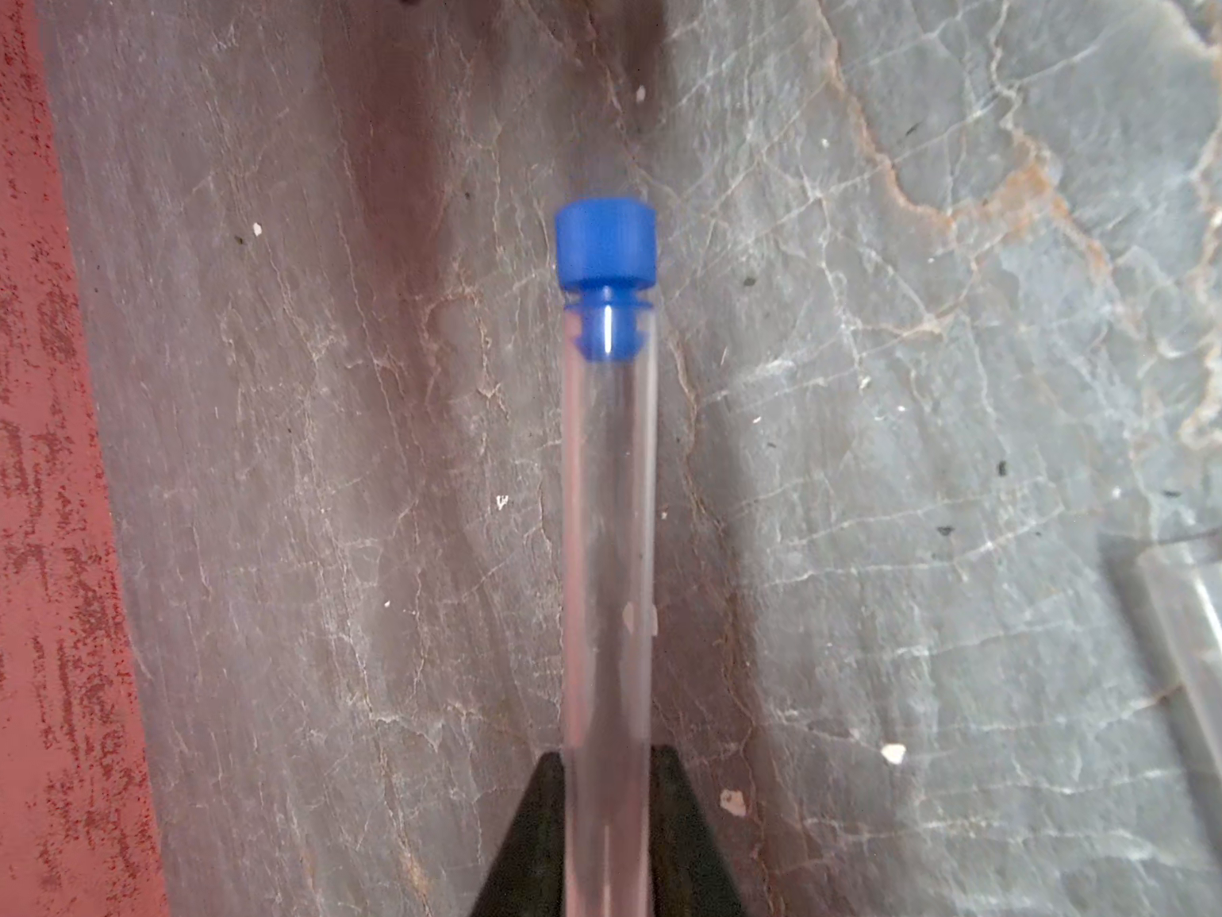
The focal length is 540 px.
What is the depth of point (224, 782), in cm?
33.5
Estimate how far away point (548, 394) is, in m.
0.160
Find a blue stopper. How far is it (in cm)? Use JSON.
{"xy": [606, 229], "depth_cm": 7.5}
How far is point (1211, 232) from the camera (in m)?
0.083
